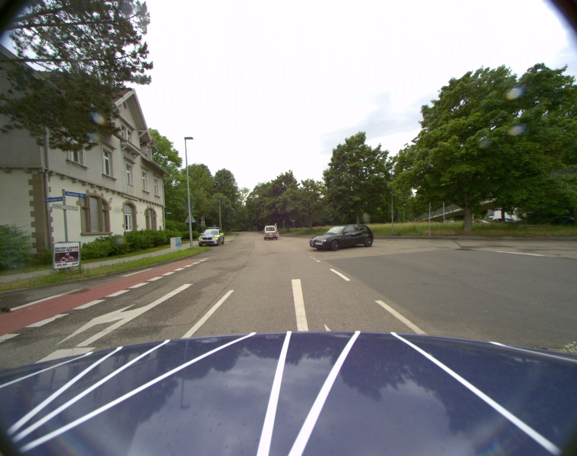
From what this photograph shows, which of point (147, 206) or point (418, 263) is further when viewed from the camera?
point (147, 206)

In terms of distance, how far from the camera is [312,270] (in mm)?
7335

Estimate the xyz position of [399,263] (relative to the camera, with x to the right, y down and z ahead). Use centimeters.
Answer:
(427, 128, 785)

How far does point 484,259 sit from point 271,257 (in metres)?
9.02

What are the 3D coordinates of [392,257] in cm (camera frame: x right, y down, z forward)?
(461, 122, 906)

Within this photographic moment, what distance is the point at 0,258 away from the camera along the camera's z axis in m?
7.72

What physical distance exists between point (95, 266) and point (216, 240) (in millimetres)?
9292

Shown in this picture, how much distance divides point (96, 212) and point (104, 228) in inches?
52.4

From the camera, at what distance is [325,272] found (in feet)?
22.7

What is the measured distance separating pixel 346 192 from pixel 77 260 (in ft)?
70.9

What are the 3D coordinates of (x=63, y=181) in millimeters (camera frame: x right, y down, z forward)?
(-12512, -2718, 11216)

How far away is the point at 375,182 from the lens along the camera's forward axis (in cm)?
2104

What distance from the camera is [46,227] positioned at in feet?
33.4

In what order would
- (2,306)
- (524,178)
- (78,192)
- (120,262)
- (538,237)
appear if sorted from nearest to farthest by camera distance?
(2,306)
(120,262)
(78,192)
(538,237)
(524,178)

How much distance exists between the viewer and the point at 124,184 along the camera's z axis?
17.2 m

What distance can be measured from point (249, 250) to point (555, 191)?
863 inches

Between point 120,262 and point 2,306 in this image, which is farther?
point 120,262

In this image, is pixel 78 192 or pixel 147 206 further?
pixel 147 206

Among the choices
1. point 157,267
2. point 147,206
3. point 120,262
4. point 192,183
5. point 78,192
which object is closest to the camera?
point 157,267

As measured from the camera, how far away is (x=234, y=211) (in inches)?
2135

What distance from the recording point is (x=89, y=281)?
714 cm

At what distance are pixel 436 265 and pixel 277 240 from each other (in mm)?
17973

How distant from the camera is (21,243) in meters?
9.73
